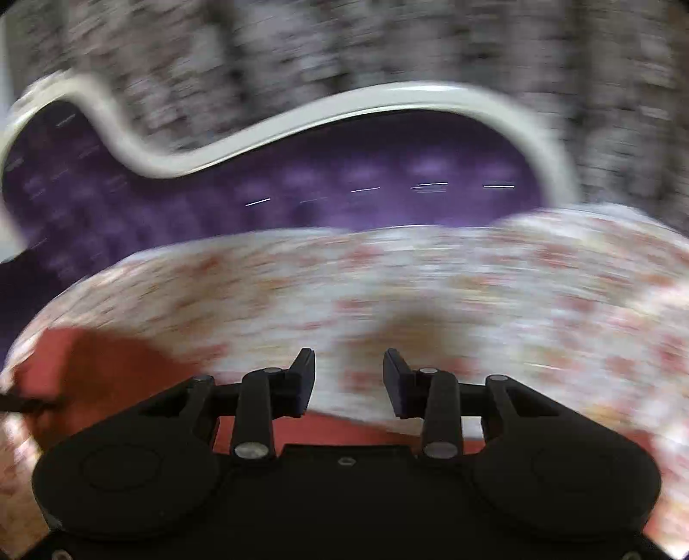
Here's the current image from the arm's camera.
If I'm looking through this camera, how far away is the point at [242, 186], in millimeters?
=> Depth: 516 millimeters.
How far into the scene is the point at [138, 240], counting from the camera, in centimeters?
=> 60.9 centimeters.
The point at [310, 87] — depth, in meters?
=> Approximately 0.449 meters.
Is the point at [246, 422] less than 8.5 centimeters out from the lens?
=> Yes
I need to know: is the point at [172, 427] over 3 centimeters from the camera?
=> Yes
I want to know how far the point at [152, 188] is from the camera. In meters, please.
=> That's 0.560 meters.
